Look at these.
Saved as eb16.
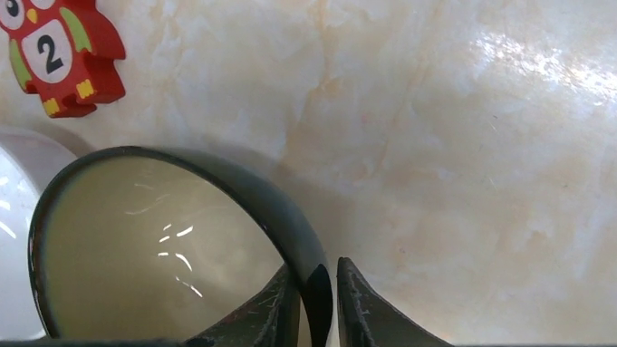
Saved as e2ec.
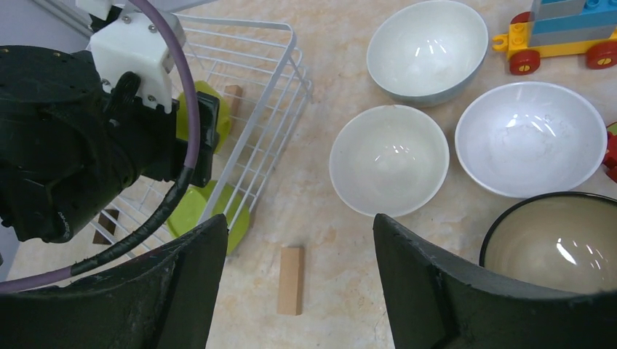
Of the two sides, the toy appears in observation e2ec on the right.
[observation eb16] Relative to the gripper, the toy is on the left.
